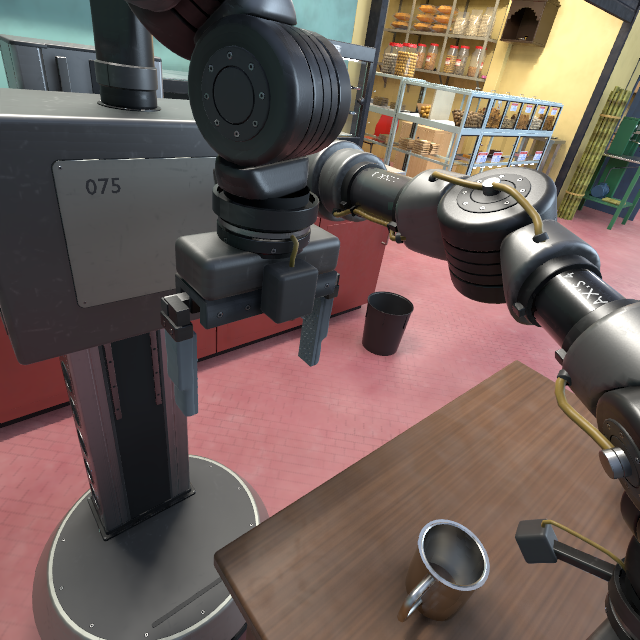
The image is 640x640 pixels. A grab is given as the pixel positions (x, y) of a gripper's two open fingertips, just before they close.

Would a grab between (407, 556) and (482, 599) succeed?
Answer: Yes

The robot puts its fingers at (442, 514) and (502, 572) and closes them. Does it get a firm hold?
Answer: No

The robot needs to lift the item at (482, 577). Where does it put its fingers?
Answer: [[407, 561], [483, 596]]

